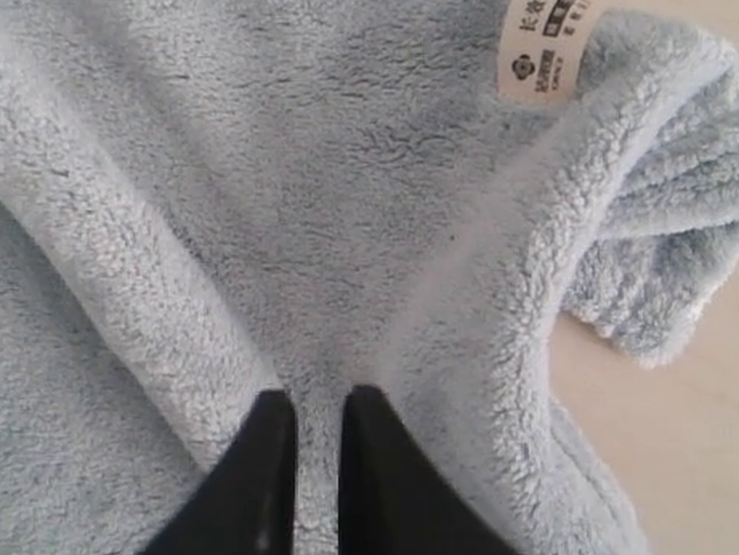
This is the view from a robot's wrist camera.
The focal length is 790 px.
Q: The towel at (170, 149) is the destination. Which way should the small white tag be pushed: left or right?
A: Left.
Q: To be placed on the small white tag, does the towel at (170, 149) have to go down or up in the frame?
A: Up.
Q: Hey, if I nudge the gripper 60 mm forward, are the fingertips going to end up past the towel at (170, 149)?
A: Nope.
